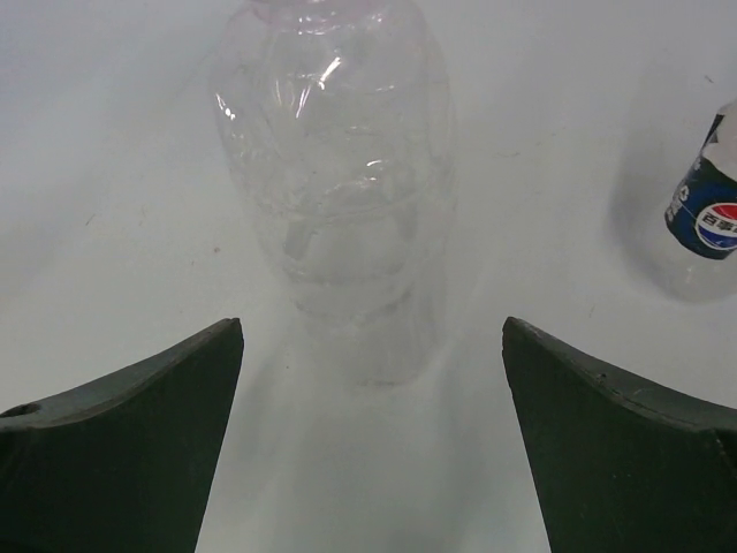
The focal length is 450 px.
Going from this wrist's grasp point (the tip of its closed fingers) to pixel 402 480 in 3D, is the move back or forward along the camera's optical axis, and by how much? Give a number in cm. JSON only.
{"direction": "forward", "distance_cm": 5.7}

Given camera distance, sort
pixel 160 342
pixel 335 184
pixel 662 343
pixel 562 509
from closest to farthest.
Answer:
pixel 562 509, pixel 662 343, pixel 160 342, pixel 335 184

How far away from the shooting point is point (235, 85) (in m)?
0.389

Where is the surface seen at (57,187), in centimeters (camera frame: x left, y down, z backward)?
(24.1, -7.0, -33.8)

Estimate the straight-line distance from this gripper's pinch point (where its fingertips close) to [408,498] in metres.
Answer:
0.099

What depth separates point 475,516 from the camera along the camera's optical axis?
7.72 inches

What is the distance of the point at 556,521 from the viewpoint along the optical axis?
0.349ft

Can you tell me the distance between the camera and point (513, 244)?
0.896ft

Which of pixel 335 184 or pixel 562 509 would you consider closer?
pixel 562 509

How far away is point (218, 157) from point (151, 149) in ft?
0.195

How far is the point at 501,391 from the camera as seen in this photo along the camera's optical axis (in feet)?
0.739

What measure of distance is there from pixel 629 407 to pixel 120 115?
431mm

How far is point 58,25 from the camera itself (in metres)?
0.478

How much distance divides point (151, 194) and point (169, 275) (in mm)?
80

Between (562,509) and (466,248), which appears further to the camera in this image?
(466,248)

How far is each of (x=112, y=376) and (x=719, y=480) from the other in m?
0.108

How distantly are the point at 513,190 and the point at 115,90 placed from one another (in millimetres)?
359

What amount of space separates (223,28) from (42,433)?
0.484 m

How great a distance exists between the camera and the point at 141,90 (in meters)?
0.398

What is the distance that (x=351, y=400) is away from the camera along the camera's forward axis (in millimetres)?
229

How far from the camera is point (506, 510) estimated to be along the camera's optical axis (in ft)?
0.644

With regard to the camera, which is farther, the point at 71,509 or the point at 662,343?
the point at 662,343

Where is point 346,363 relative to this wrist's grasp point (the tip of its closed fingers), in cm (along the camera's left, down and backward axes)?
(1.4, 2.8, -9.1)

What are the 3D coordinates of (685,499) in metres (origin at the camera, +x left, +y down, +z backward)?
(-0.044, 0.031, -0.063)

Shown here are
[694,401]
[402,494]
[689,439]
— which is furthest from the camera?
[402,494]

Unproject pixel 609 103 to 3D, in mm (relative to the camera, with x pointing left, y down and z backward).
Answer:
(-178, -133, -337)

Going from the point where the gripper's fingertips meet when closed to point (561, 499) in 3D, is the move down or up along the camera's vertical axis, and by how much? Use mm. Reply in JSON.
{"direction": "down", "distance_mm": 34}
